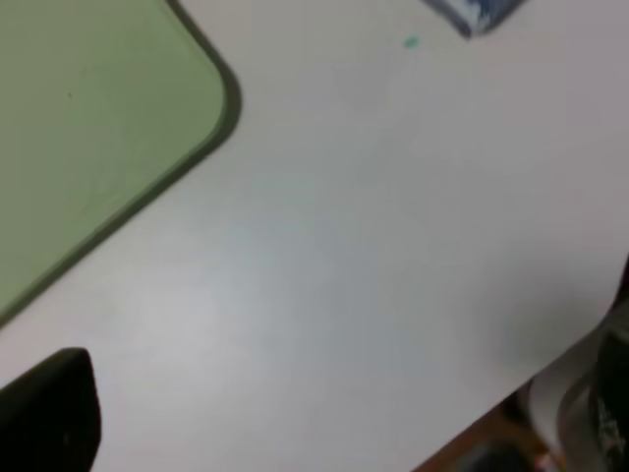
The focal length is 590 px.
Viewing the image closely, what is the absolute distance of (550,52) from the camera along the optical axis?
0.326m

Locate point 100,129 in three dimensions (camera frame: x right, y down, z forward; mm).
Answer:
(-133, -68, 365)

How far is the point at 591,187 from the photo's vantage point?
1.060ft

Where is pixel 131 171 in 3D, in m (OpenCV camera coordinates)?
(-0.113, -0.042, 0.359)

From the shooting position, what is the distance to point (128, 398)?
4.07 inches

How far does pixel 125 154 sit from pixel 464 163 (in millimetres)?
199

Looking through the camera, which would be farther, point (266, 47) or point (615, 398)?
point (266, 47)

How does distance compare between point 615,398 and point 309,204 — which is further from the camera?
point 309,204

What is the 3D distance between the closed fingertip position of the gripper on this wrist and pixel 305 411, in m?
0.228

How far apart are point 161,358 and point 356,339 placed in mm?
116

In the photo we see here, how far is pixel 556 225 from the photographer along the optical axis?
1.064 feet

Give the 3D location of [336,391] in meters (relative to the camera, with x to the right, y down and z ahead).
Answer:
(0.009, 0.086, 0.339)

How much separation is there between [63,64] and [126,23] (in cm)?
4.7

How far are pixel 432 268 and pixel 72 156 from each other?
22.7 centimetres

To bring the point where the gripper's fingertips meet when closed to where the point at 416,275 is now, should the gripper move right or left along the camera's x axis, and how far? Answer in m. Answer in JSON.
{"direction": "right", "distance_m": 0.050}

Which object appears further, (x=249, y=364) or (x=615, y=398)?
(x=249, y=364)

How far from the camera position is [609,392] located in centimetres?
9.7

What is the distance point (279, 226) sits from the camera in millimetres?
344

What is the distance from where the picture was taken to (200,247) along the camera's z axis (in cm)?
35.1

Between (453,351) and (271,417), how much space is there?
110mm

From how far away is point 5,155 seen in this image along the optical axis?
376 mm

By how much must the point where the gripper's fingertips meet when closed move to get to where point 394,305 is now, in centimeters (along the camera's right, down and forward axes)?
(3.8, 0.6, 21.0)

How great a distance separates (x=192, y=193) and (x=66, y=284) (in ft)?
0.317

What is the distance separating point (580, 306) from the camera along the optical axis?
323mm

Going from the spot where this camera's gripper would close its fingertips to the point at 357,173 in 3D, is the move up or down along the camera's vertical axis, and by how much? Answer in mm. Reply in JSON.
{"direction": "up", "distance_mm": 68}
